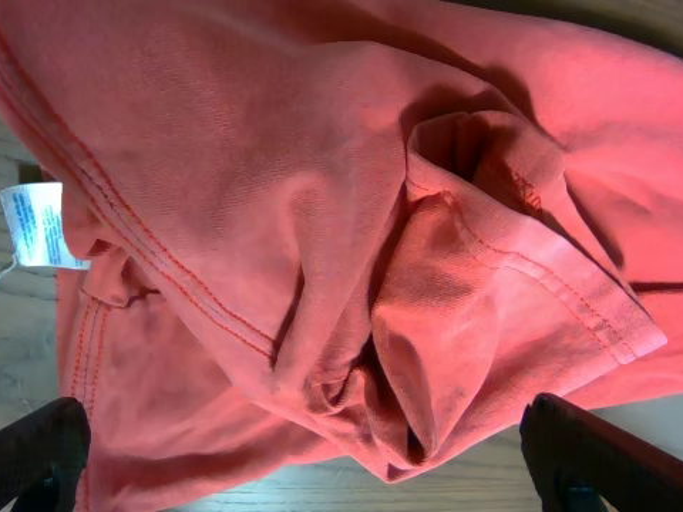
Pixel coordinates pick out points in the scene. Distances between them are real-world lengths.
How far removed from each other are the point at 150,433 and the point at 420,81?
17.2cm

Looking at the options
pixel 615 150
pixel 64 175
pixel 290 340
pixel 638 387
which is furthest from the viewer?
pixel 638 387

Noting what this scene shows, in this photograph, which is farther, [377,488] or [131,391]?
[377,488]

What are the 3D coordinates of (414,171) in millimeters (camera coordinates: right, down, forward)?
(25, -29, 164)

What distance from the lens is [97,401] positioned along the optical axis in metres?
0.175

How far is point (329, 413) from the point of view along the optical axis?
18.6 centimetres

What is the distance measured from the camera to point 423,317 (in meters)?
0.172

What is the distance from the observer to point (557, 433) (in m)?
0.087

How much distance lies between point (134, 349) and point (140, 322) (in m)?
0.012

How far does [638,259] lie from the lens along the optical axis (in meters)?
0.222

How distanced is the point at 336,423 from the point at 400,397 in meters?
0.029

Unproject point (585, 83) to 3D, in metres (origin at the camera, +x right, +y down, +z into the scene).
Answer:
(0.090, -0.064, 0.177)

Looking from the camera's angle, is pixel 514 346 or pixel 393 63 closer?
pixel 393 63

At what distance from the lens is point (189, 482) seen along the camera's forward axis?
0.202m

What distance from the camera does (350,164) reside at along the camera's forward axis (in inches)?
6.17

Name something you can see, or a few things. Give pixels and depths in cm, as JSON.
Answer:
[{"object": "white label", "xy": [40, 225], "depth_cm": 14.4}]

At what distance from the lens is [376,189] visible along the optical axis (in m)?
0.161

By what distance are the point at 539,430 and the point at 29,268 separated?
6.54 inches
